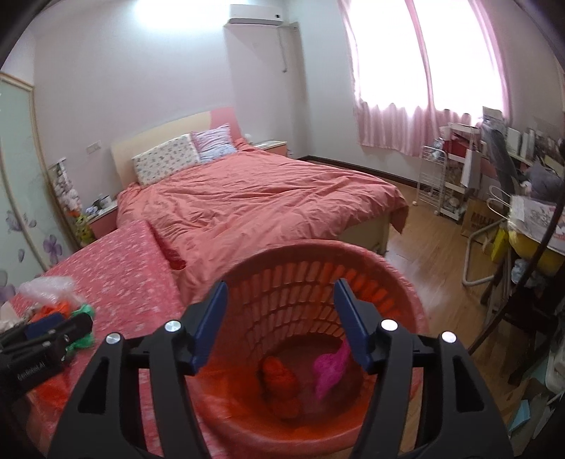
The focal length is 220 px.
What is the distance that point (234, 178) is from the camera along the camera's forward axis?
1.490m

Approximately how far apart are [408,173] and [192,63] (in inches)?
108.57

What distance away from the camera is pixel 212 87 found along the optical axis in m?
2.051

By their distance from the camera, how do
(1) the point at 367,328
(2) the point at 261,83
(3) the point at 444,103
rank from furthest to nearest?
1. (2) the point at 261,83
2. (3) the point at 444,103
3. (1) the point at 367,328

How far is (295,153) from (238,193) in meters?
2.166

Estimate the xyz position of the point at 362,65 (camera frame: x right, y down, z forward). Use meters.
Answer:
(0.906, -1.850, 1.778)

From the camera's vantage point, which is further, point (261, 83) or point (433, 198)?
point (261, 83)

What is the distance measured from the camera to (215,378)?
0.618ft

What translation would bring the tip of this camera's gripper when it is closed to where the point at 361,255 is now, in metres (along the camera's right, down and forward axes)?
(0.106, -0.003, 0.148)

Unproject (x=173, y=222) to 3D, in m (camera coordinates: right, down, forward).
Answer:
(-0.539, -0.043, 0.990)

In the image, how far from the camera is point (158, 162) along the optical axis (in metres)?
1.825

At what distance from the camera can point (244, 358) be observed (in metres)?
0.310

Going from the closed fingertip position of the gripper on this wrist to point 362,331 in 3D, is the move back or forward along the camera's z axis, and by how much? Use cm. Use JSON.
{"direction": "back", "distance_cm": 5.5}

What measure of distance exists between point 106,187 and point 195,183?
1251mm

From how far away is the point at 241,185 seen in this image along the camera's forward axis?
4.425 ft

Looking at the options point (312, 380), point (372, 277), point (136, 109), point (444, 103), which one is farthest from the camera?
point (136, 109)

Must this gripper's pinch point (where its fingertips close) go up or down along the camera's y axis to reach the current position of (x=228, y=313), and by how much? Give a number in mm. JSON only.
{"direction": "down", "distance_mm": 81}

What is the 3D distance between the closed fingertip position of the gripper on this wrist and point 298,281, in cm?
22.5

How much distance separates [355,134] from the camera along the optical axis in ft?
7.855

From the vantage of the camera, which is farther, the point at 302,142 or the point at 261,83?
the point at 302,142

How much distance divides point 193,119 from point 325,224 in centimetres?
206.1

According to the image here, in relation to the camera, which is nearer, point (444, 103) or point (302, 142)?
point (444, 103)

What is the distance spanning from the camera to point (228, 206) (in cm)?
107.6

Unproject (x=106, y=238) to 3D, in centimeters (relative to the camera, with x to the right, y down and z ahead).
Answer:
(-45.1, 2.0, 42.5)

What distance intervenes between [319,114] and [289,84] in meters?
0.635

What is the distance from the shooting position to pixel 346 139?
252.5 centimetres

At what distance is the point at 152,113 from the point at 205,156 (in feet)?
2.754
